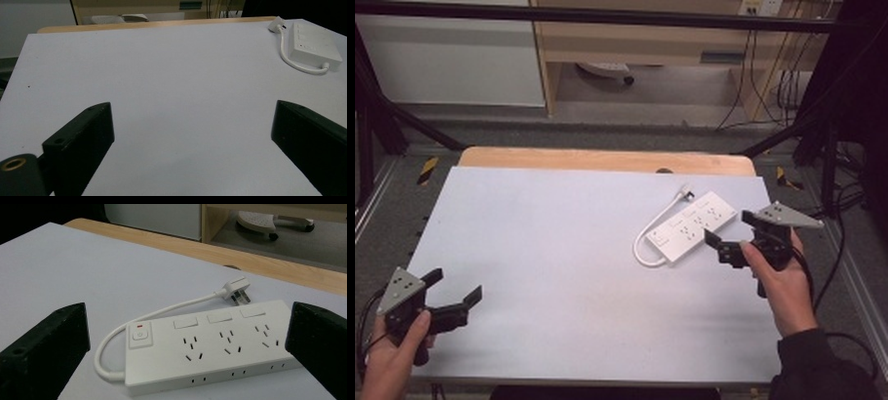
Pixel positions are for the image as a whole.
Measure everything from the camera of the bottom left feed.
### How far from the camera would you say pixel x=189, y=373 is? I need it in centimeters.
About 22.0 centimeters.

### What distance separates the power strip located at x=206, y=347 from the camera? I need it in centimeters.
About 24.1 centimeters.

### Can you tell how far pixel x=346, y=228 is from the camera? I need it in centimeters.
About 173.8 centimeters.

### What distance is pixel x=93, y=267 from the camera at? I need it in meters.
About 0.422 meters.

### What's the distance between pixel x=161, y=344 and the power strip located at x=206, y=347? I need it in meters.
About 0.051 meters.

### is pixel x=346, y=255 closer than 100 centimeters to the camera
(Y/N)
N.

